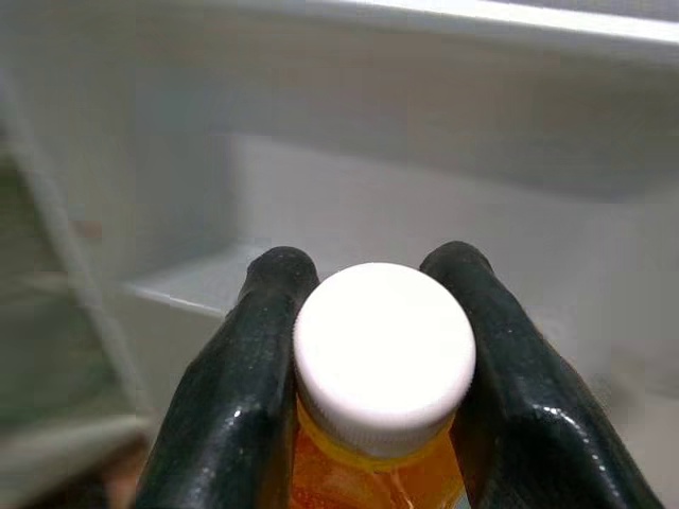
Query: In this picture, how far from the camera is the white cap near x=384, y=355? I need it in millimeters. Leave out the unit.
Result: 63
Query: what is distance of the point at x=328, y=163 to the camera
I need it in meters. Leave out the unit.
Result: 0.261
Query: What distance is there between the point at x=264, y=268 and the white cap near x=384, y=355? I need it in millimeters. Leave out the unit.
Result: 31
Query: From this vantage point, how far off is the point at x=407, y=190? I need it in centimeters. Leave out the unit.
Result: 25.4
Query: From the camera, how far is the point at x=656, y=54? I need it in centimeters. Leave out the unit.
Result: 15.6
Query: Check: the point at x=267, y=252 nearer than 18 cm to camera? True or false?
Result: True.
